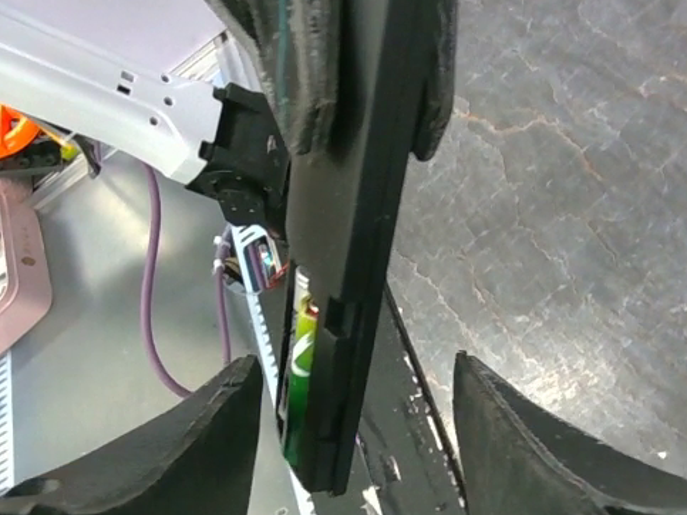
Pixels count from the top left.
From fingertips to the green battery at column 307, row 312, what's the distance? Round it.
around 1 inch
